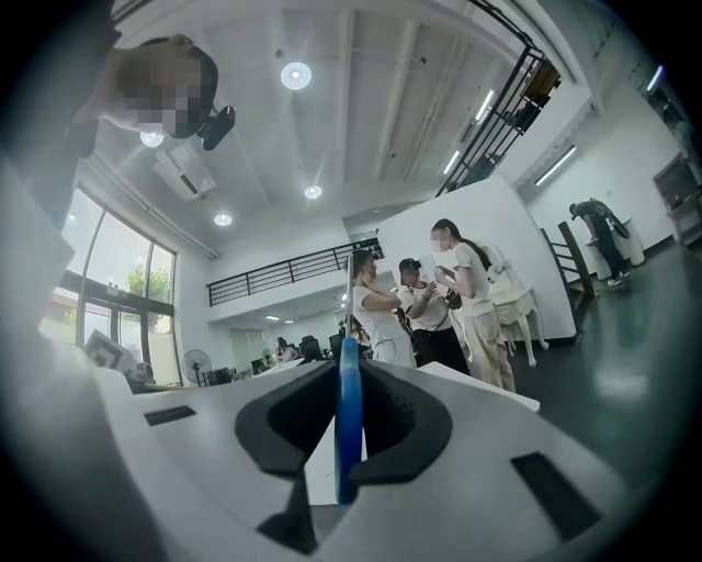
**Question:** Is the gap between the camera and the surface at column 466, row 382 smaller than 1 ft? Yes or no?
**Answer:** No.

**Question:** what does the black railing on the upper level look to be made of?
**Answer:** It looks like it's made of painted metal.

**Question:** Need depth of the blue handle at column 349, row 423 from the camera. Answer in feet.
**Answer:** About 0.2 ft.

**Question:** Kindly provide the distance between the blue handle at column 349, row 423 and the surface at column 454, row 138. Answer in feet.
**Answer:** About 26.2 ft.

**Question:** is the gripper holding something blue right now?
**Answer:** Yes, it is.

**Question:** Is the surface at column 265, row 251 more distant from the camera than 11 ft? Yes or no?
**Answer:** Yes.

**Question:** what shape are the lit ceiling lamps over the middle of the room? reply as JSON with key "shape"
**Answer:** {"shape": "round"}

